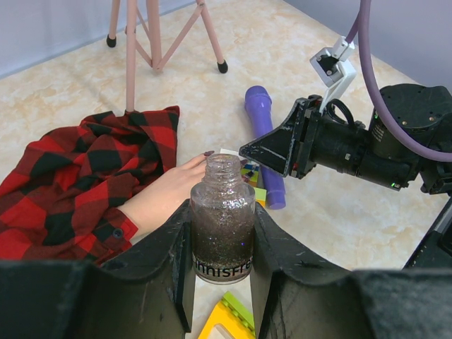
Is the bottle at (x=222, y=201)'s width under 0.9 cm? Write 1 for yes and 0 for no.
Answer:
0
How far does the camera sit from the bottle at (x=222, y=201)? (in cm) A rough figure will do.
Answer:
about 10 cm
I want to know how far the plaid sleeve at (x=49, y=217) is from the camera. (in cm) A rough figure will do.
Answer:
about 34 cm
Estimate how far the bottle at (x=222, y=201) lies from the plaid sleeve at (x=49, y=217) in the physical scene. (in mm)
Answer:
about 314 mm
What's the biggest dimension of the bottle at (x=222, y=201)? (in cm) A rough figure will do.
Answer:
about 5 cm
